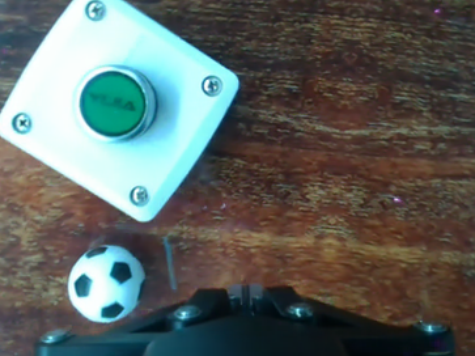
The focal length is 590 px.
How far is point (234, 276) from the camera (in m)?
0.310
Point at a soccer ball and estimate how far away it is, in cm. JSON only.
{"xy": [107, 272], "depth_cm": 27.4}
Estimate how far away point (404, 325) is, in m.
0.316
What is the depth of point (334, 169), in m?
0.310
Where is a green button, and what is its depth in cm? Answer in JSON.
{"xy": [113, 98], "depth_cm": 21.7}
